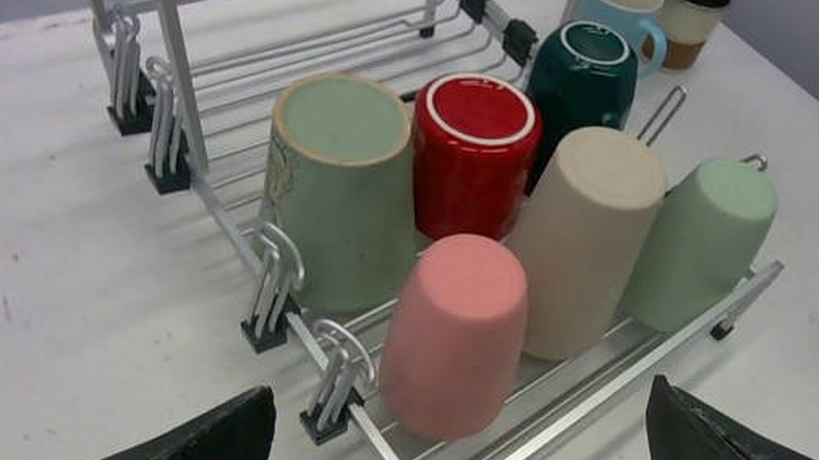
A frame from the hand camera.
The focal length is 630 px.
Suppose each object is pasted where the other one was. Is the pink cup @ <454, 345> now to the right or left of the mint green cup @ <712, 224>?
Right.
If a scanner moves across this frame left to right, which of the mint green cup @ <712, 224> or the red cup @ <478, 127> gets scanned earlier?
The red cup.
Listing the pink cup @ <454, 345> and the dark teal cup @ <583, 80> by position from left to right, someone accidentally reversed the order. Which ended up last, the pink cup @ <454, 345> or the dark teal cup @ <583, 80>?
The pink cup.
